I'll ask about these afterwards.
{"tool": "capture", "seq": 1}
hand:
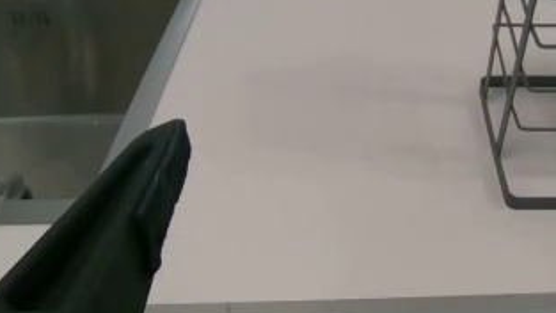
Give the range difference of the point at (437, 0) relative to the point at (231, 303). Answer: Roughly 262mm.
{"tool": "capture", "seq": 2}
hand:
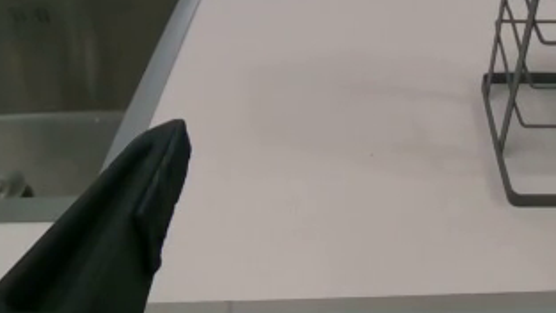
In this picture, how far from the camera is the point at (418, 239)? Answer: Roughly 367mm.
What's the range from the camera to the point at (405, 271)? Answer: Roughly 350mm.
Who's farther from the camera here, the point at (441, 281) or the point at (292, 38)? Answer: The point at (292, 38).
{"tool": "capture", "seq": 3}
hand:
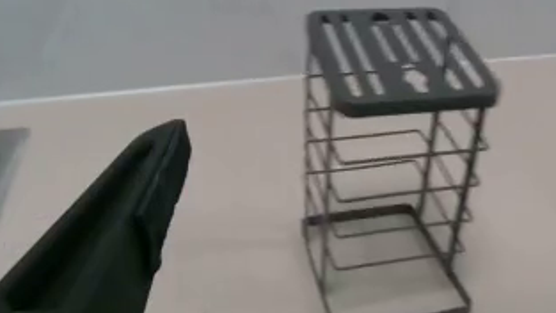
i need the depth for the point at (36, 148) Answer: Roughly 709mm.
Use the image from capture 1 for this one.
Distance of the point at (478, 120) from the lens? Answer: Roughly 454mm.
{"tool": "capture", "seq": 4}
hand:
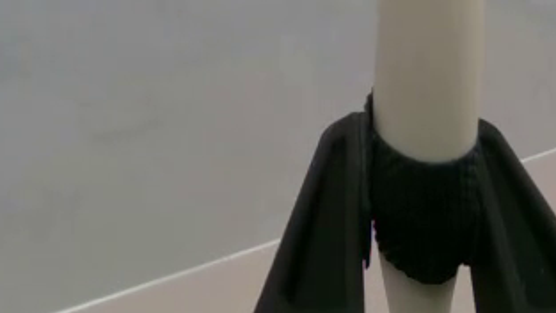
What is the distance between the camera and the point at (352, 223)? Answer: Roughly 87mm.
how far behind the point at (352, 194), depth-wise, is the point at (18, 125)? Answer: Roughly 416mm.
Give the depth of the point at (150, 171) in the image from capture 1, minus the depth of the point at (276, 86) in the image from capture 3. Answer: -749mm.
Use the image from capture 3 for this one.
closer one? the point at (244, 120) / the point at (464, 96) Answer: The point at (464, 96).
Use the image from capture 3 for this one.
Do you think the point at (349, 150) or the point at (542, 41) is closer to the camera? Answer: The point at (349, 150).
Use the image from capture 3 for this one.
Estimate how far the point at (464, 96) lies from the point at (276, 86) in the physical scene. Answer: Roughly 512mm.
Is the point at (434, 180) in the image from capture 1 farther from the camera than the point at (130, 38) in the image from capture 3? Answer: No.
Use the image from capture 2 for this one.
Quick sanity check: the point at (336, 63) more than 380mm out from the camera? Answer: Yes.
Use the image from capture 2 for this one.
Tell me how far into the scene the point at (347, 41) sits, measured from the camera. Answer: Roughly 555mm.
